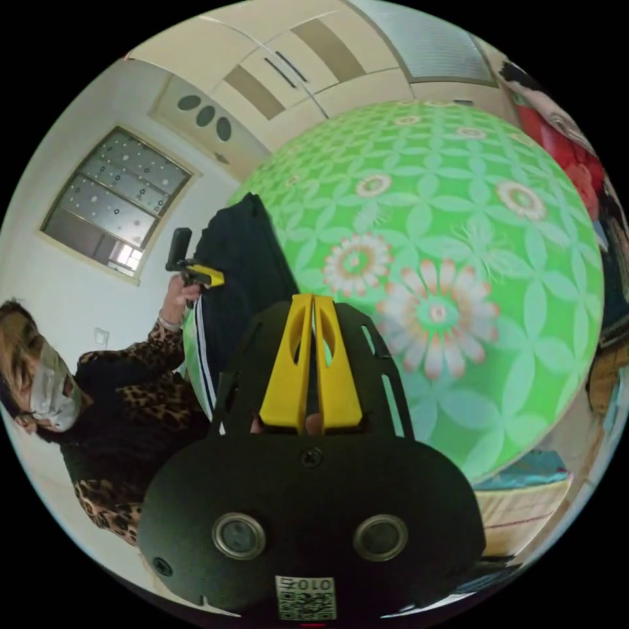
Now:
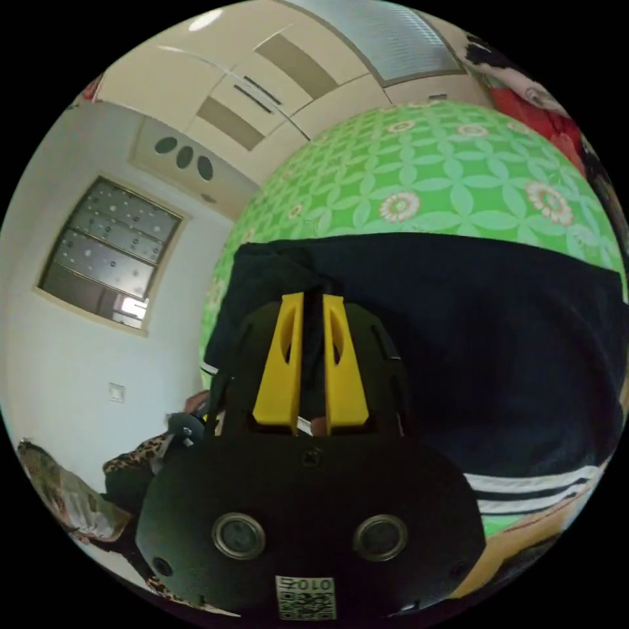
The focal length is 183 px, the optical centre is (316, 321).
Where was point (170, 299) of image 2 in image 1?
[167, 251]
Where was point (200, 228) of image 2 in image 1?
[207, 186]
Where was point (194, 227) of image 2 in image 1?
[202, 184]
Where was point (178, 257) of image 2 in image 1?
[181, 211]
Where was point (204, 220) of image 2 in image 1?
[212, 178]
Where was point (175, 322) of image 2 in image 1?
[168, 275]
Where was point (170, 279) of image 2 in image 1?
[169, 232]
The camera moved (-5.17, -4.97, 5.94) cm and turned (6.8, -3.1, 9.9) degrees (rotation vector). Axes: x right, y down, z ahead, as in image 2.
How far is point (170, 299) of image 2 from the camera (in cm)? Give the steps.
Same point in image 1: (167, 251)
Lens distortion: too large to triangulate
Estimated depth ≈ 184.0 cm
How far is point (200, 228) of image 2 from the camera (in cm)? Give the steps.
Same point in image 1: (207, 186)
Lens distortion: too large to triangulate
Estimated depth ≈ 208.1 cm
